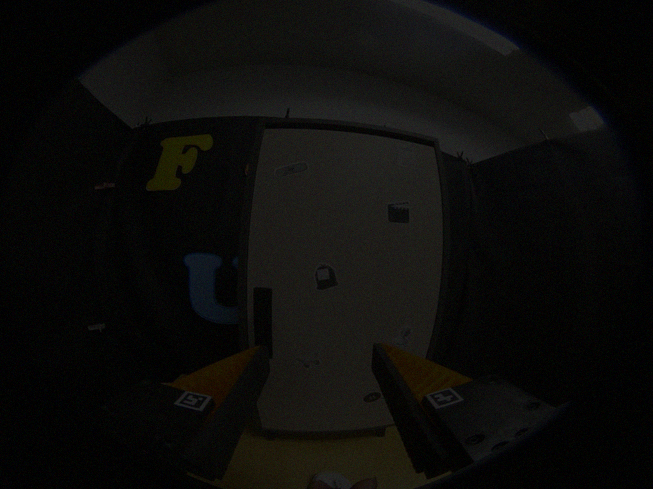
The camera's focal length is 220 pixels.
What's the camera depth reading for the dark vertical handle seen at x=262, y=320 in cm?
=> I'd estimate 33.0 centimetres.
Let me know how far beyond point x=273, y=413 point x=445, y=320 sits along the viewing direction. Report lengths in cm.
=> Depth difference is 68.7 centimetres.
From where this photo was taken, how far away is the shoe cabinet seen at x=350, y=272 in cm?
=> Roughly 35.9 centimetres.
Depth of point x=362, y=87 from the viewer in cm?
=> Around 106.1 centimetres.
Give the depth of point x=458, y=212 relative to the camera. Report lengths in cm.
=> That's 108.1 centimetres.
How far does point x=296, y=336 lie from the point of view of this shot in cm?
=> I'd say 34.3 centimetres.
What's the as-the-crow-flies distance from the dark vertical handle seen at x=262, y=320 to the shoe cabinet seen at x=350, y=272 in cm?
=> 17.0 centimetres or so.
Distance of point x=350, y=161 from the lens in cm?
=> Close to 37.3 centimetres.
